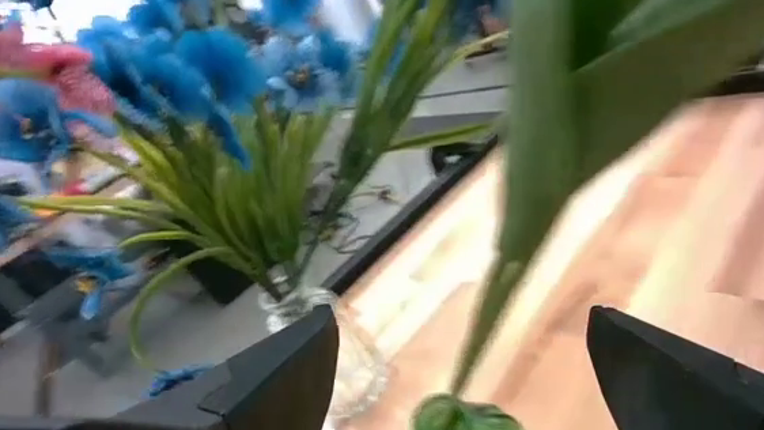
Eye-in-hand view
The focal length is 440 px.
If every pixel's y were replaced by height minus y, which side would the blue blossom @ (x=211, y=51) land on, left or right?
Options: left | right
-> left
In normalised coordinates running from -1 at the left edge to +1 at the right edge, is the blue blossom's horizontal coordinate negative or positive?
Options: negative | positive
-> negative
